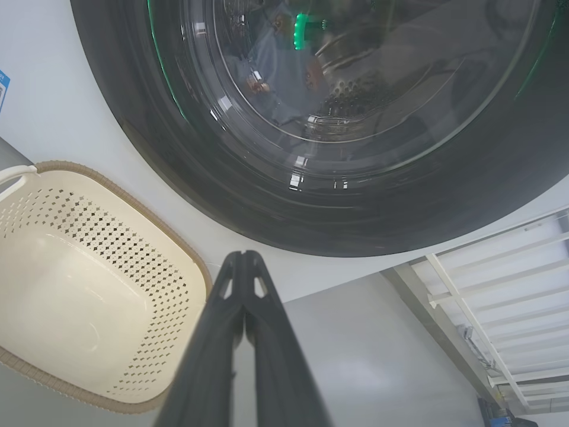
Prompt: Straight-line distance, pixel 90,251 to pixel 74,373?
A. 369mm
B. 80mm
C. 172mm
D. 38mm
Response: C

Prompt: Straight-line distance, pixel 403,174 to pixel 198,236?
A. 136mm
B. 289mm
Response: B

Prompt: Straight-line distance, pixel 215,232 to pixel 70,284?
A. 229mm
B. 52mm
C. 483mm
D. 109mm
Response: A

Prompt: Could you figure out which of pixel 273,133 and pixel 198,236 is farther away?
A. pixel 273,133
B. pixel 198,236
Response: B

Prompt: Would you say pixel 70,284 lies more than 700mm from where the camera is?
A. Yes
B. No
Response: B

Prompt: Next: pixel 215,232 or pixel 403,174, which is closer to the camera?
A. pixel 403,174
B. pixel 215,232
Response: A

